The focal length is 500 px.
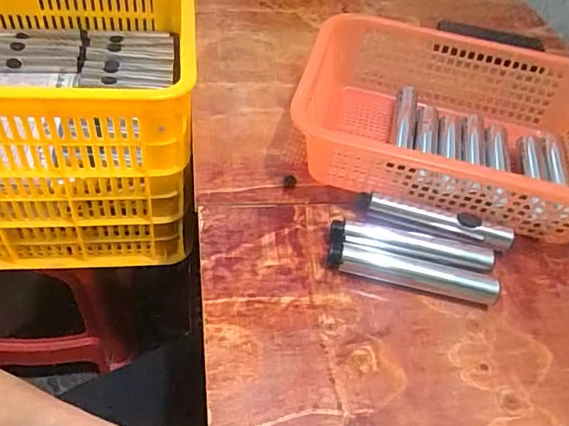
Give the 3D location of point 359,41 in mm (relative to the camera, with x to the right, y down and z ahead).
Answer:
(90, -209, 621)

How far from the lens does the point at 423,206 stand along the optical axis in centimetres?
52.2

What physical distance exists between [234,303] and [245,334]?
0.031 m

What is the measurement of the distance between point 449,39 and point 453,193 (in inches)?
8.53

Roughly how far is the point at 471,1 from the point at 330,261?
1.984 ft

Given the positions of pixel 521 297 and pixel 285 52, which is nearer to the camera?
pixel 521 297

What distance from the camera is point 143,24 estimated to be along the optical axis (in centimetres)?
85.2

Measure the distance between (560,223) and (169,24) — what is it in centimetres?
66.8

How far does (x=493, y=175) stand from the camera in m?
0.455

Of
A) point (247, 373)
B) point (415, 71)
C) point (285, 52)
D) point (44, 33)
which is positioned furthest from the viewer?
point (44, 33)

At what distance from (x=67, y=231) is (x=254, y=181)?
29.4cm

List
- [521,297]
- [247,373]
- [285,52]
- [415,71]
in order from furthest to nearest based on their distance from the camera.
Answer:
1. [285,52]
2. [415,71]
3. [521,297]
4. [247,373]

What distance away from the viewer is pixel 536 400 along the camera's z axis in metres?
0.413

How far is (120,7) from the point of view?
823 millimetres

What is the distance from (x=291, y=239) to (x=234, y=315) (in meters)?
0.103

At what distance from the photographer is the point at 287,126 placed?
60.2cm

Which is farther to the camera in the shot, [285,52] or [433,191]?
[285,52]

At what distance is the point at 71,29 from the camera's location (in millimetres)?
828

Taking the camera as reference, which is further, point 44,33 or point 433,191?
point 44,33

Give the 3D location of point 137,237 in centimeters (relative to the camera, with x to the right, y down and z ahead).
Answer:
(-20.7, 3.4, 69.2)

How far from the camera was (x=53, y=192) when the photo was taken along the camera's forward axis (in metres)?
0.602

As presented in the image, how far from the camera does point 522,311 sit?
1.549 feet

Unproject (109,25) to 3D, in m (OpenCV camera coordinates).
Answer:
(-0.305, -0.325, 0.848)
